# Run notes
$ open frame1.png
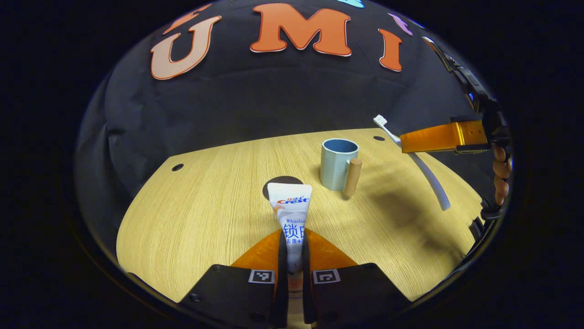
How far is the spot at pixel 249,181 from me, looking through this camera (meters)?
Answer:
That's 0.393 m.
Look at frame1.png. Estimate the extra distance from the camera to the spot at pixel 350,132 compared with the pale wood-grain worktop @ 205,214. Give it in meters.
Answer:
It's 0.386 m farther away.
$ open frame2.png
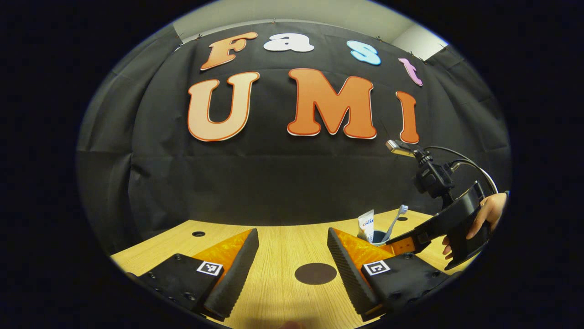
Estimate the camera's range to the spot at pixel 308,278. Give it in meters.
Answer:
Looks like 0.249 m.
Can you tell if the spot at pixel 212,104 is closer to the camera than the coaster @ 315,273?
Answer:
No.
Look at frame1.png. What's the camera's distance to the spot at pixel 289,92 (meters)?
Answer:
Roughly 0.514 m from the viewpoint.
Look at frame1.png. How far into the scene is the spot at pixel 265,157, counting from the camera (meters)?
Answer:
Maybe 0.497 m.
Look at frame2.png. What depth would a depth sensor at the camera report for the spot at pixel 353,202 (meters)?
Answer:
Maybe 0.573 m.
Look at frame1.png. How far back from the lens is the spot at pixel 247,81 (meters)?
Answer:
That's 0.438 m.
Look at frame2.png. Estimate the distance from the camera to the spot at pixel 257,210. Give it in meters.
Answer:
Roughly 0.538 m from the viewpoint.
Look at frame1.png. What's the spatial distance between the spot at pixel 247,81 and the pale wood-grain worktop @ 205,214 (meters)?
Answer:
My estimate is 0.519 m.
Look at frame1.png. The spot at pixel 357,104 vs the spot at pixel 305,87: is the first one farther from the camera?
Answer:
Yes.
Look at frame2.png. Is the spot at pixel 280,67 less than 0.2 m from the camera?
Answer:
No.
